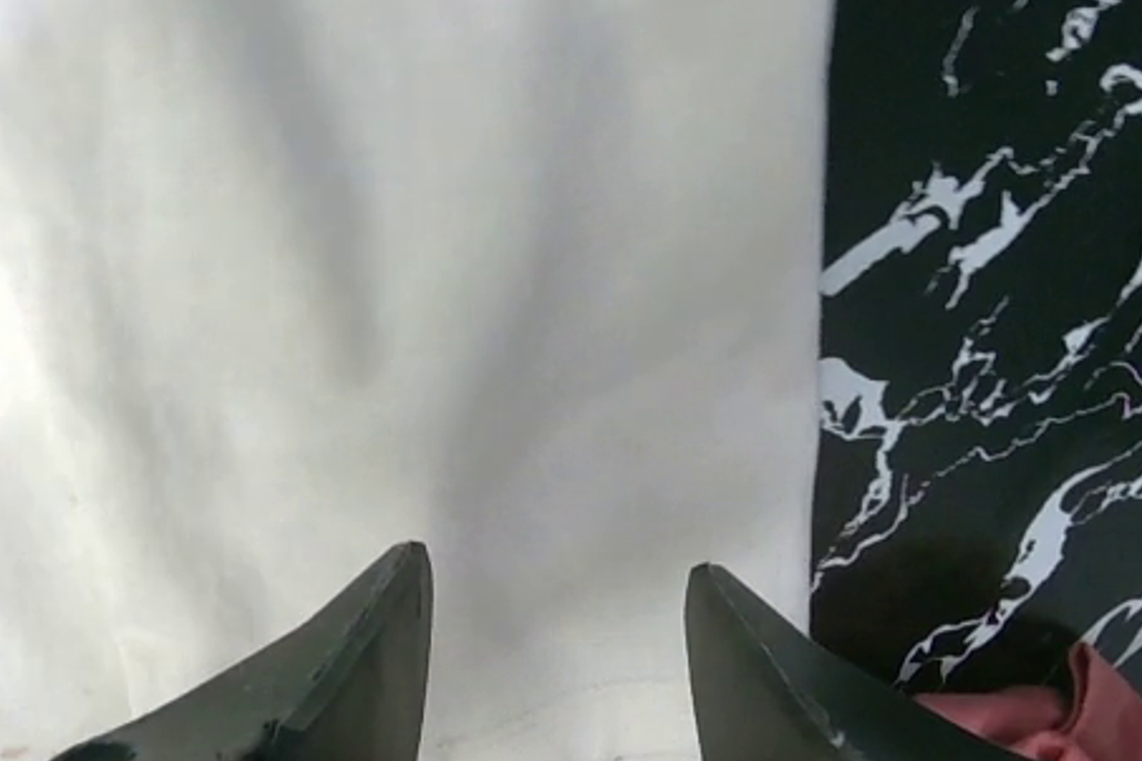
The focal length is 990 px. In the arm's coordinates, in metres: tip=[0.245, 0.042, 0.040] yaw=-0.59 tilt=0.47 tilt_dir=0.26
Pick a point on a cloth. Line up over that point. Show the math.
Cloth: pixel (245, 212)
Spot straight below the gripper: (494, 474)
Gap right in the picture ≈ -0.035 m
Gap up in the picture ≈ 0.051 m
Picture right, in the arm's axes = (cos(yaw), sin(yaw)) = (cos(-0.59), sin(-0.59)) = (0.831, -0.556)
Picture up, in the arm's axes = (-sin(yaw), cos(yaw)) = (0.556, 0.831)
Move = gap right × picture right + gap up × picture up = -0.035 × (0.831, -0.556) + 0.051 × (0.556, 0.831) = (-0.001, 0.062) m
Target = tip + move = (0.245, 0.042) + (-0.001, 0.062) = (0.244, 0.104) m
Distance to move = √((-0.001)² + 0.062²) = 0.062 m
Lined up before the move (within 0.02 m)? 0.062 ≥ 0.02, so no
